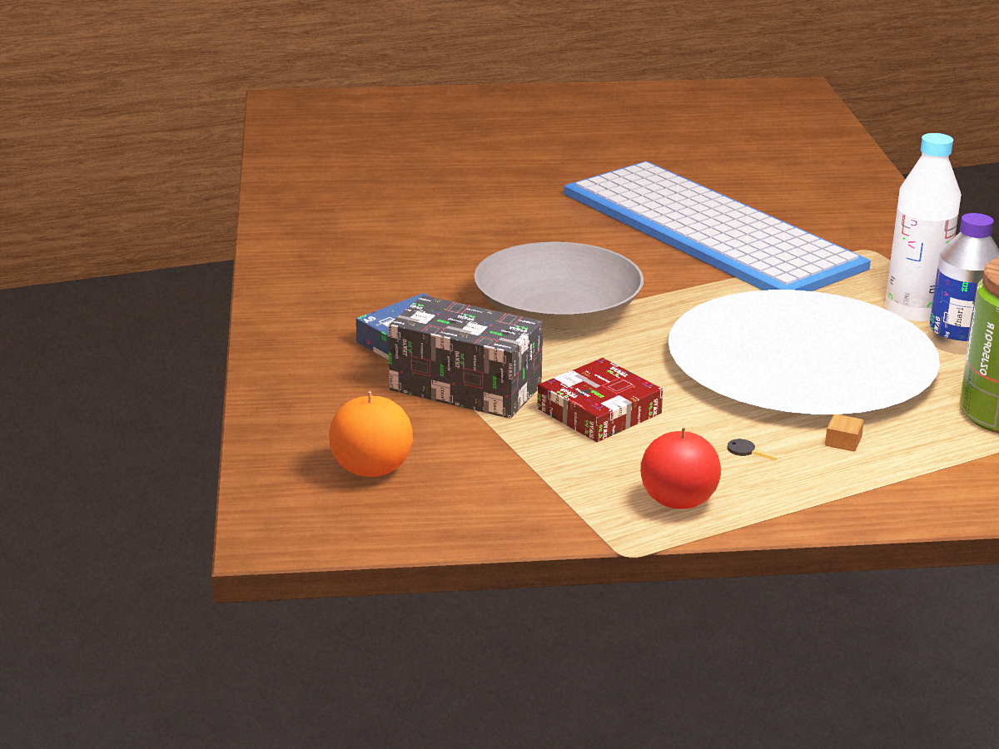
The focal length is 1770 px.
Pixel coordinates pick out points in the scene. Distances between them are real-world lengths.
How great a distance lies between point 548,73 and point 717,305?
7.406ft

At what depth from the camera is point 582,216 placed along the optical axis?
79.88 inches

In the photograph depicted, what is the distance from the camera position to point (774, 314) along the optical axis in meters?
1.79

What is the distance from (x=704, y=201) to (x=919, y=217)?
33.5 cm

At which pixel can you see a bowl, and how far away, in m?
(559,283), 1.854 m

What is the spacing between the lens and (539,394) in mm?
1622

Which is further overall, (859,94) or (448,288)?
(859,94)

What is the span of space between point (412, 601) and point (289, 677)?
0.26 meters

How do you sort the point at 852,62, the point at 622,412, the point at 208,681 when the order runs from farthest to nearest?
the point at 852,62
the point at 208,681
the point at 622,412

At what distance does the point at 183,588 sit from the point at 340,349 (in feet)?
3.93

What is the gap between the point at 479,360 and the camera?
1.60 m

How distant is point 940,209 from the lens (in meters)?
1.74

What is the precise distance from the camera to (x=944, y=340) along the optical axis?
1.74 metres

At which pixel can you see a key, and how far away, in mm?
(747, 448), 1566 mm

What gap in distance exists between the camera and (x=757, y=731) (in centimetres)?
252.8

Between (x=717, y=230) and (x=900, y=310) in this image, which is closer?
(x=900, y=310)

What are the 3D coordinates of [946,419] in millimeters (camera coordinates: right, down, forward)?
(411, 41, 1625)

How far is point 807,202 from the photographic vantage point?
2.07m

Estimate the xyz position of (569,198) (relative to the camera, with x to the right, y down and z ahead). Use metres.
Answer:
(0.082, -0.207, 2.076)
